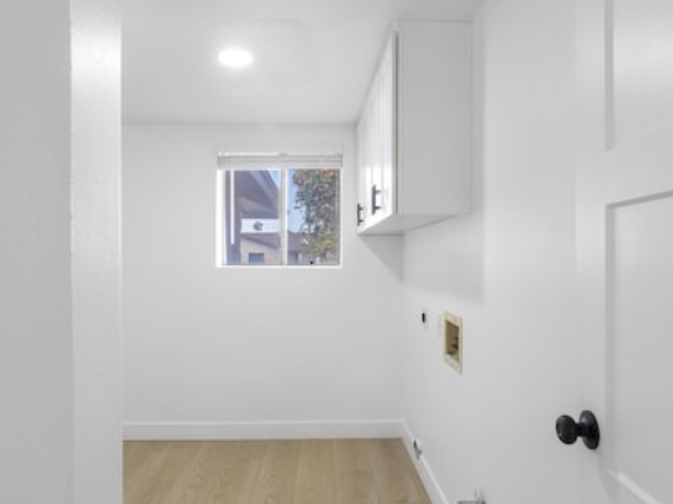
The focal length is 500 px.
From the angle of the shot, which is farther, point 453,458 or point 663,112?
point 453,458

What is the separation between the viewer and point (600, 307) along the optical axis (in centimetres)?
88

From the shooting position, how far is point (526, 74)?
4.98 feet

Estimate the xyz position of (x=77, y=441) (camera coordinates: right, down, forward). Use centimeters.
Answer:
(-77, 57, 144)

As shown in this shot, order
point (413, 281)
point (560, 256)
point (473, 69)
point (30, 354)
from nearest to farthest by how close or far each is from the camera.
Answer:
point (30, 354) → point (560, 256) → point (473, 69) → point (413, 281)

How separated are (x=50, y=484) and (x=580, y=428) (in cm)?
108

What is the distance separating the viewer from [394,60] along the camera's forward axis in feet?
6.74

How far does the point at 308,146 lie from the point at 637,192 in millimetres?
3005

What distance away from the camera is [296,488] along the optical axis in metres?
2.72

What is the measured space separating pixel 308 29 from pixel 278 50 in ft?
0.88

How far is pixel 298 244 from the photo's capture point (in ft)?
12.3

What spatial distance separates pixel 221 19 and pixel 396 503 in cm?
245

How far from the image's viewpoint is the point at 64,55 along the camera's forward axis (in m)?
1.19

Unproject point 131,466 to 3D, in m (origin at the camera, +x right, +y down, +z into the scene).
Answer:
(-1.30, 1.36, 3.04)

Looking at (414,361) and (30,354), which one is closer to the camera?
(30,354)

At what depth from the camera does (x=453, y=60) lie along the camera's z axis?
2071mm

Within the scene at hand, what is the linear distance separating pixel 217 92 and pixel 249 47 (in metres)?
0.70

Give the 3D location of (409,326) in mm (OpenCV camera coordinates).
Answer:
(484, 496, 3255)

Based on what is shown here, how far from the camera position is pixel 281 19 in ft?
6.79

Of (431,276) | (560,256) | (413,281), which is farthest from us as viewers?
(413,281)

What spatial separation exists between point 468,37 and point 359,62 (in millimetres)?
613

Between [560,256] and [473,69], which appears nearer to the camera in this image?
[560,256]

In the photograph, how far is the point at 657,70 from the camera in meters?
0.75
